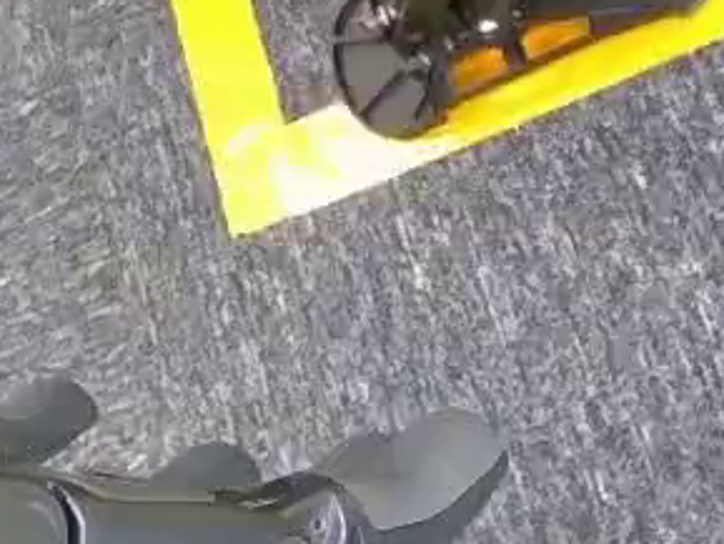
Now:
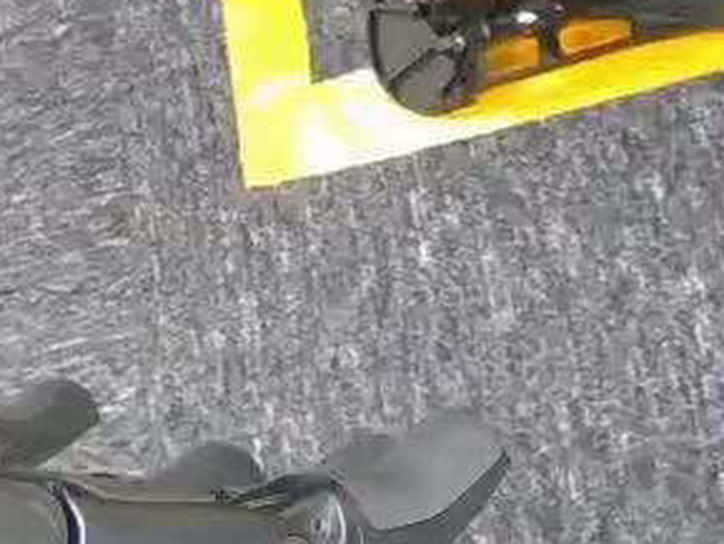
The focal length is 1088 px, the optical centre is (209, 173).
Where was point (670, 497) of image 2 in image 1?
[701, 483]
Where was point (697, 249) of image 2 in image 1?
[688, 231]
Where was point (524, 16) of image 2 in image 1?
[487, 25]
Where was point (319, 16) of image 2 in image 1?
[283, 58]
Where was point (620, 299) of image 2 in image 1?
[620, 291]
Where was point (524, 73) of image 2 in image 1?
[494, 84]
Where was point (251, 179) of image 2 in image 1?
[236, 228]
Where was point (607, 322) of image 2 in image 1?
[611, 316]
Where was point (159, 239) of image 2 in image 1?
[152, 301]
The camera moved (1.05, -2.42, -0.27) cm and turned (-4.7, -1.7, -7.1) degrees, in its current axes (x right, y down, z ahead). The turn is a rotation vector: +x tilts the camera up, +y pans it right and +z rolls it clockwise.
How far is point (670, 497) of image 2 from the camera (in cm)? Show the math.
Match in image 1: (701, 483)
Lens distortion: small
Without the rotation = (701, 483) rotated by (4.7, 1.7, 7.1) degrees = (692, 452)
Parallax in y = 452 - 497 = -45 px
Pixels from centre = 452 - 173 = 279 px
Depth = (focal length * move down - pixels from centre * move ahead) / parallax = (1088 * (-2.42) - 279 * (-0.27)) / (-45) = (-2632.96 - (-75.33)) / (-45) = -2557.63 / (-45) = 56.8 cm
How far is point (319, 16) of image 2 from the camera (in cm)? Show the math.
Match in image 1: (283, 58)
Lens distortion: small
Without the rotation = (283, 58) rotated by (4.7, 1.7, 7.1) degrees = (336, -21)
Parallax in y = -21 - 16 = -37 px
Pixels from centre = -21 - 173 = -194 px
Depth = (focal length * move down - pixels from centre * move ahead) / parallax = (1088 * (-2.42) - (-194) * (-0.27)) / (-37) = (-2632.96 - 52.38) / (-37) = -2685.34 / (-37) = 72.6 cm
